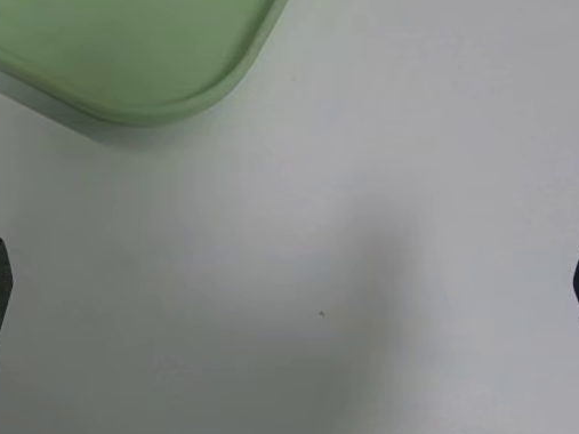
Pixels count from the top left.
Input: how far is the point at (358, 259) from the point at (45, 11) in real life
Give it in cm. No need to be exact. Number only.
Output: 11
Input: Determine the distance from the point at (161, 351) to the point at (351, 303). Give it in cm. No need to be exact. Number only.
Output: 5
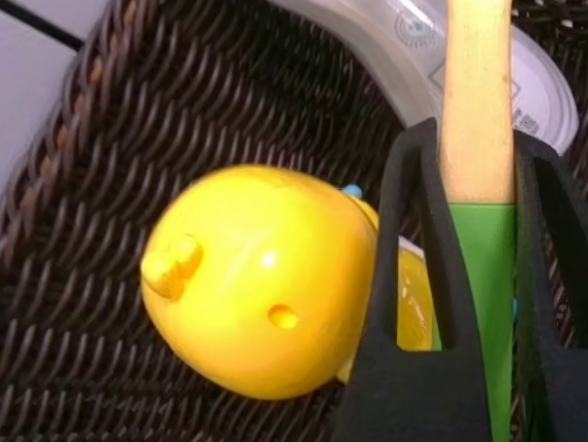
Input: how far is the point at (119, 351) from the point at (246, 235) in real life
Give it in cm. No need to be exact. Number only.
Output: 13
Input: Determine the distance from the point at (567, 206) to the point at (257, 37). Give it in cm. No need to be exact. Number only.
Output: 16
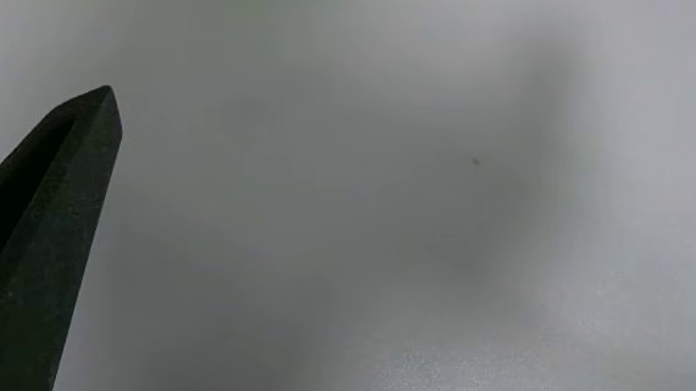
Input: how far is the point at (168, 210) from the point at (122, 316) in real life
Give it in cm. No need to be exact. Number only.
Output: 3
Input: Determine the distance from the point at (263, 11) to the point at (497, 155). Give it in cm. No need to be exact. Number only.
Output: 7
